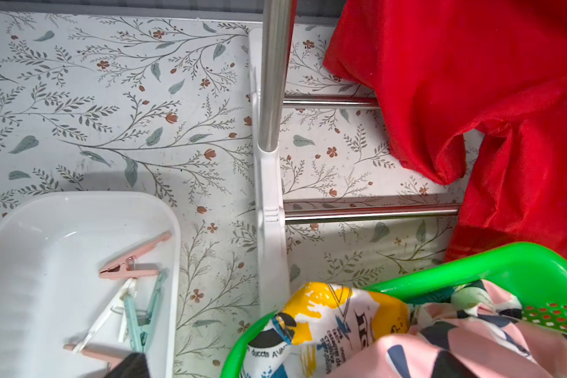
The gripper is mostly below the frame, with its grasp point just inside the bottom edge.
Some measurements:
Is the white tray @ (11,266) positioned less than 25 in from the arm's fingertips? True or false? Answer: true
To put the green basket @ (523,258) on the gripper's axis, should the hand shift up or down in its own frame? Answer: down
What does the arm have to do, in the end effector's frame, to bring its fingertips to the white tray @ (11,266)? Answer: left: 10.2 in, down: 3.2 in and forward: 6.0 in
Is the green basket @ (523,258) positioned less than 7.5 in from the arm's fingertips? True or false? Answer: false
